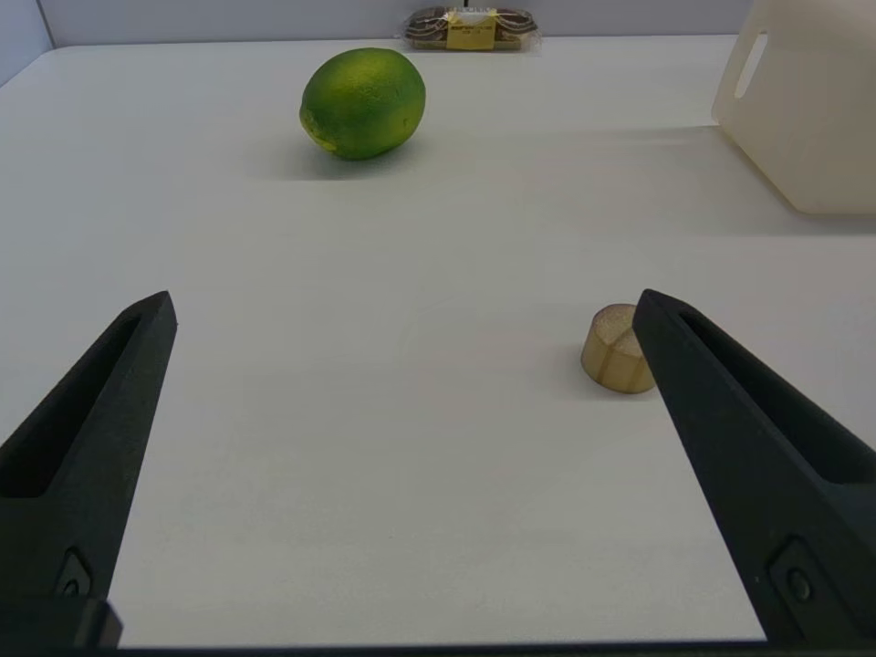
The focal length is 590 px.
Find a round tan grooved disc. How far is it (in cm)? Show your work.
Position in the image: (613, 350)
Edge pixels: (601, 309), (623, 393)
Span in pixels = sqrt((623 - 601)^2 + (393 - 309)^2) = 87 px
True span: about 3.5 cm
Distance from the camera = focal length * true span / span in pixels = 590 * 3.5 / 87 = 23.7 cm
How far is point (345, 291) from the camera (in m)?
0.286
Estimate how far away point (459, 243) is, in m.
0.313
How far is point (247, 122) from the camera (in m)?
0.437
